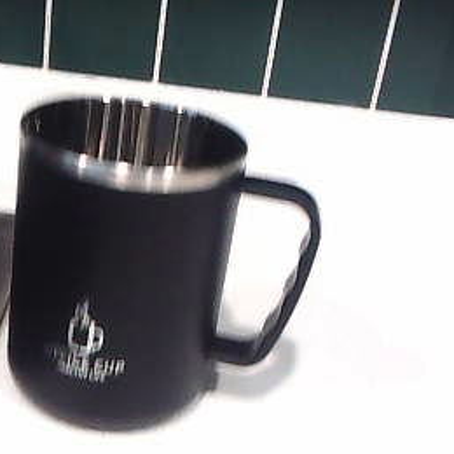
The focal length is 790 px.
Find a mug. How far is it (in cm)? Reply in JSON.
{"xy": [130, 191], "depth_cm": 25.6}
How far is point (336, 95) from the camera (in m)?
0.56
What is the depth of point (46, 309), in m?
0.28
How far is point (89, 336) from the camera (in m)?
0.28
